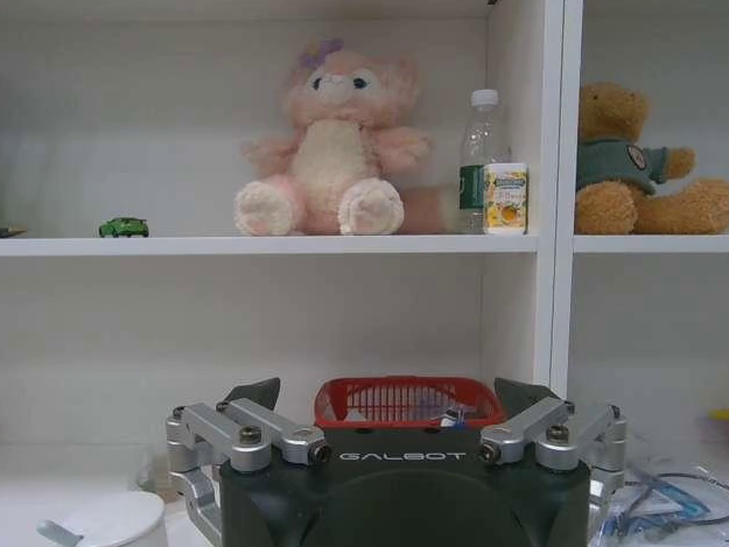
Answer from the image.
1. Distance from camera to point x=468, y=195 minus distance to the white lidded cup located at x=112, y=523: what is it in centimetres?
18.1 cm
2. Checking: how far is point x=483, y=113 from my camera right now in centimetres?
57.6 cm
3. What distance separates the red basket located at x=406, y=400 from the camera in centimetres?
73.1 cm
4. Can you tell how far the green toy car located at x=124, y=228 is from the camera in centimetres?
53.7 cm
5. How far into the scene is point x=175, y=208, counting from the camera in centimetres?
71.9 cm
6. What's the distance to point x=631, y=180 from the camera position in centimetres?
58.2 cm
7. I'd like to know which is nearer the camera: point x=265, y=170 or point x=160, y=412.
point x=265, y=170
